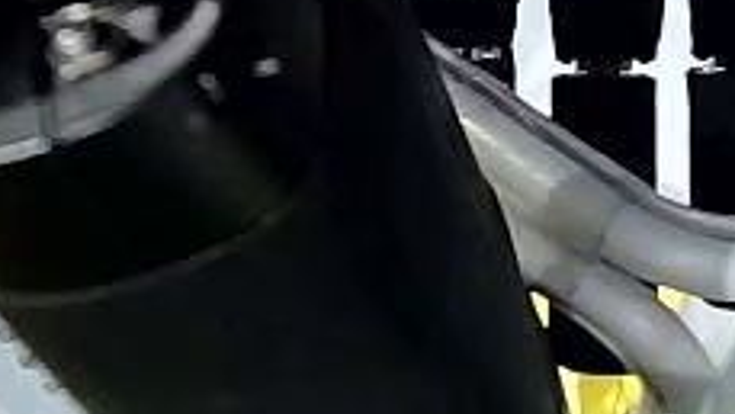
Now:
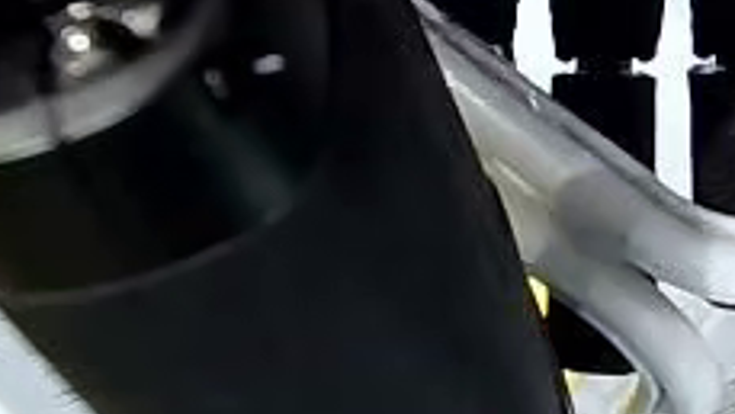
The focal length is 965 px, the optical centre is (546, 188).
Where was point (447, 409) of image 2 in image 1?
on the gripper
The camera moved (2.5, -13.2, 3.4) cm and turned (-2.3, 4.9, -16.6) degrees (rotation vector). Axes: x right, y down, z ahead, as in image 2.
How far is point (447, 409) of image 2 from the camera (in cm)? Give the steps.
Same point in image 1: it moves with the camera, so can't triangulate
Estimated depth ~ 7.2 cm
